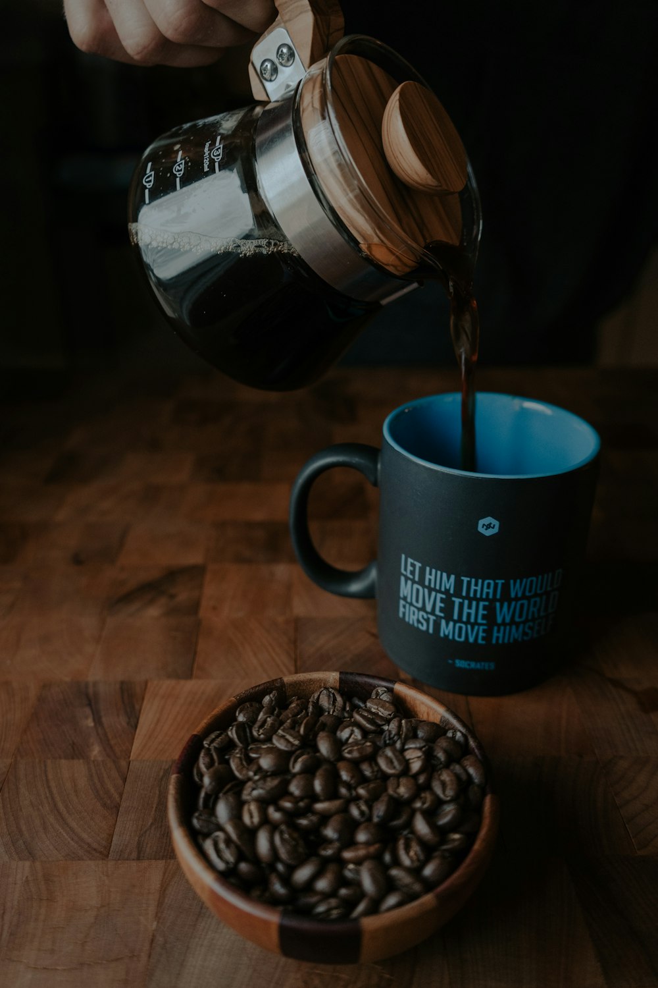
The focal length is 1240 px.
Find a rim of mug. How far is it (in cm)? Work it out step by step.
Pixel: (496, 395)
Edges: (381, 427), (599, 442)
Size in the image = √((599 − 381)² + (442 − 427)²) = 219 px
Physical size ≈ 9.0 cm
Depth = focal length × physical size ÷ size in the image = 1240 × 9.0 ÷ 219 = 51.0 cm
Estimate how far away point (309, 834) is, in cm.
38.9
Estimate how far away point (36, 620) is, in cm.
52.5
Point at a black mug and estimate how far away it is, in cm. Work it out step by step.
Pixel: (468, 537)
Edges: (456, 691), (480, 392)
Size in the image = √((480 − 456)² + (691 − 392)²) = 300 px
Physical size ≈ 11.3 cm
Depth = focal length × physical size ÷ size in the image = 1240 × 11.3 ÷ 300 = 46.7 cm
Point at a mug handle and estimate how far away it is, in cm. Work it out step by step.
Pixel: (300, 520)
Edges: (329, 591), (331, 446)
Size in the image = √((331 − 329)² + (591 − 446)²) = 145 px
Physical size ≈ 5.9 cm
Depth = focal length × physical size ÷ size in the image = 1240 × 5.9 ÷ 145 = 50.5 cm
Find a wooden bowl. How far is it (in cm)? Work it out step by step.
Pixel: (304, 927)
Edges: (174, 772), (458, 909)
Size in the image = √((458 − 174)² + (909 − 772)²) = 315 px
Physical size ≈ 9.2 cm
Depth = focal length × physical size ÷ size in the image = 1240 × 9.2 ÷ 315 = 36.2 cm
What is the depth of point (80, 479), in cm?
63.8
